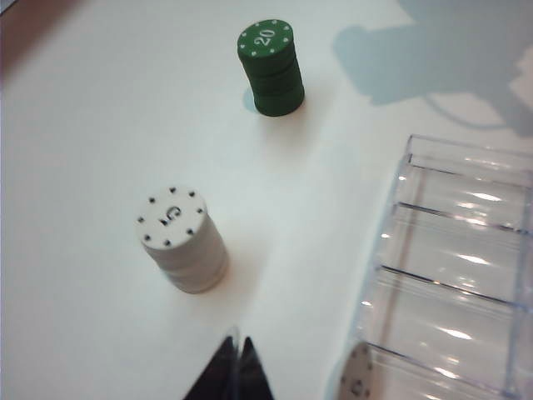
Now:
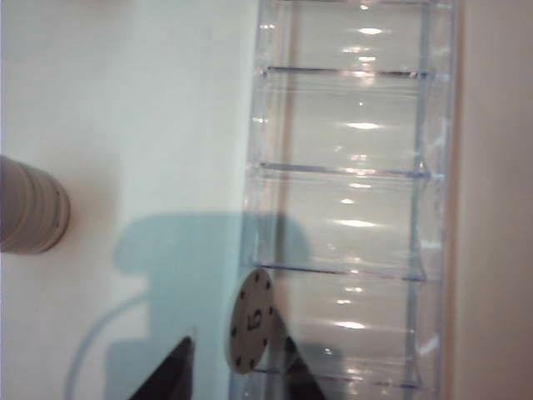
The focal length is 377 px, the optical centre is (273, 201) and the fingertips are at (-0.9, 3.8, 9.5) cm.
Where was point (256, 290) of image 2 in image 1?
[360, 364]
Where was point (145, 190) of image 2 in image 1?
[286, 265]
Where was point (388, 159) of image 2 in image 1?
[491, 289]
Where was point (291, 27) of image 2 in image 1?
[419, 183]
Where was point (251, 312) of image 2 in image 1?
[355, 377]
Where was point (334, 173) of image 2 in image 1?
[442, 288]
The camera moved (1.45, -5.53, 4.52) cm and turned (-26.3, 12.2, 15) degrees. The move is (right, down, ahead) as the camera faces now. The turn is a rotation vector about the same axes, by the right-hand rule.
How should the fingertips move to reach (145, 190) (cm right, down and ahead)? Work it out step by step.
Match in image 1: (286, 265)
Lens distortion: small
Without the rotation = (286, 265) rotated by (26.3, -12.2, -15) degrees = (197, 94)
Disparity in y = 94 - 190 = -96 px
Pixels from centre = 94 - 201 = -107 px
Depth = (focal length × move down - pixels from centre × move ahead) / disparity = (377 × (-5.53) - (-107) × 4.52) / (-96) = (-2084.81 - (-483.64)) / (-96) = -1601.17 / (-96) = 16.7 cm
Right of the camera = (x - centre x) × depth / focal length = (145 - 273) × 16.7 / 377 = -5.7 cm
Down from the camera = (y - centre y) × depth / focal length = (190 - 201) × 16.7 / 377 = -0.5 cm
From the fingertips = (right, down, depth) - fingertips = (-5.7, -0.5, 16.7) - (-0.9, 3.8, 9.5) = (-4.8, -4.3, 7.2) cm
Would closing now pinch that exact spot? no
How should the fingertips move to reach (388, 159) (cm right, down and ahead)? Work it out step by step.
Match in image 1: (491, 289)
Lens distortion: small
Without the rotation = (491, 289) rotated by (26.3, -12.2, -15) degrees = (391, 68)
Disparity in y = 68 - 159 = -91 px
Pixels from centre = 68 - 201 = -133 px
Depth = (focal length × move down - pixels from centre × move ahead) / disparity = (377 × (-5.53) - (-133) × 4.52) / (-91) = (-2084.81 - (-601.16)) / (-91) = -1483.65 / (-91) = 16.3 cm
Right of the camera = (x - centre x) × depth / focal length = (388 - 273) × 16.3 / 377 = 5.0 cm
Down from the camera = (y - centre y) × depth / focal length = (159 - 201) × 16.3 / 377 = -1.8 cm
From the fingertips = (right, down, depth) - fingertips = (5.0, -1.8, 16.3) - (-0.9, 3.8, 9.5) = (5.9, -5.6, 6.8) cm
Would closing now pinch that exact spot? no
